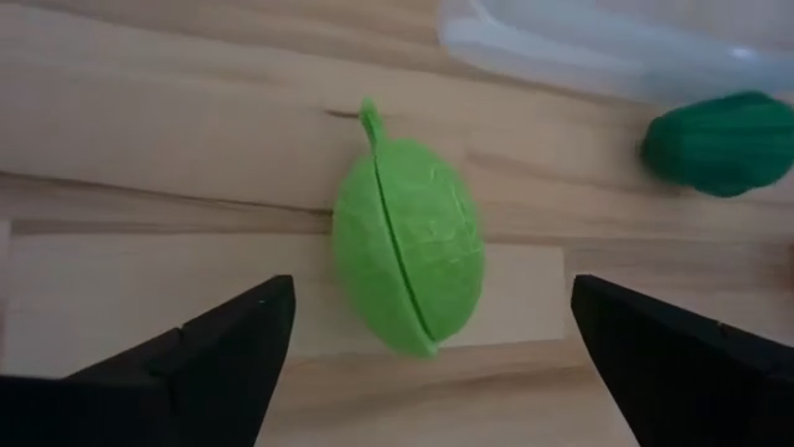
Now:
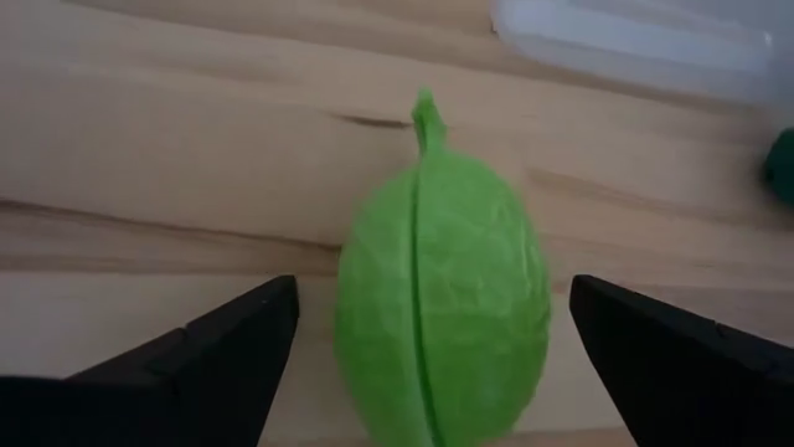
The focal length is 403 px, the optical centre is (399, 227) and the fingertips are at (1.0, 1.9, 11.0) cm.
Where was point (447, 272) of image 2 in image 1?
[411, 221]
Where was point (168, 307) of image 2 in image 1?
[197, 262]
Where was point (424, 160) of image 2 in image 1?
[376, 147]
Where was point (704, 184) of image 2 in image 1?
[597, 160]
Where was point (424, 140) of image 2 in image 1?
[372, 133]
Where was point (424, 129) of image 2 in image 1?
[371, 125]
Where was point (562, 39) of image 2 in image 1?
[493, 50]
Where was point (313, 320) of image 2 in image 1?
[310, 268]
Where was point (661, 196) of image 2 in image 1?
[565, 170]
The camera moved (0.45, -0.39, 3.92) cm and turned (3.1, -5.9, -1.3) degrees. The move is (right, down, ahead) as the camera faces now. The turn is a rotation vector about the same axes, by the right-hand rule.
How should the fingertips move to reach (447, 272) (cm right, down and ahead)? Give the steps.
Same point in image 1: (411, 221)
Lens distortion: small
Without the rotation = (411, 221) rotated by (-3.1, 5.9, 1.3) degrees = (453, 244)
Disparity in y = 244 − 272 = -28 px
Pixels from centre = 244 − 227 = 17 px
Depth = (focal length × move down − pixels from centre × move ahead) ÷ disparity = (403 × (-0.39) − 17 × 3.92) ÷ (-28) = (-157.17 − 66.64) ÷ (-28) = -223.81 ÷ (-28) = 8.0 cm
Right of the camera = (x − centre x) × depth ÷ focal length = (447 − 399) × 8.0 ÷ 403 = 1.0 cm
Down from the camera = (y − centre y) × depth ÷ focal length = (272 − 227) × 8.0 ÷ 403 = 0.9 cm
From the fingertips = (right, down, depth) − fingertips = (1.0, 0.9, 8.0) − (1.0, 1.9, 11.0) = (0.0, -1.0, -3.0) cm
Would the fingertips close on that exact spot? no
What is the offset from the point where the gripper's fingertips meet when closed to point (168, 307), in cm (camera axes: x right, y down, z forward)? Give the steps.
Same point in image 1: (197, 262)
Lens distortion: small
Without the rotation = (197, 262) rotated by (-3.1, 5.9, 1.3) degrees = (245, 278)
Disparity in x = 245 − 168 = 77 px
Pixels from centre = 245 − 399 = -154 px
Depth = (focal length × move right − pixels from centre × move ahead) ÷ disparity = (403 × 0.45 − (-154) × 3.92) ÷ 77 = (181.35 − (-603.68)) ÷ 77 = 785.03 ÷ 77 = 10.2 cm
Right of the camera = (x − centre x) × depth ÷ focal length = (168 − 399) × 10.2 ÷ 403 = -5.8 cm
Down from the camera = (y − centre y) × depth ÷ focal length = (307 − 227) × 10.2 ÷ 403 = 2.0 cm
From the fingertips = (right, down, depth) − fingertips = (-5.8, 2.0, 10.2) − (1.0, 1.9, 11.0) = (-6.8, 0.1, -0.8) cm
Would the fingertips close on that exact spot? no
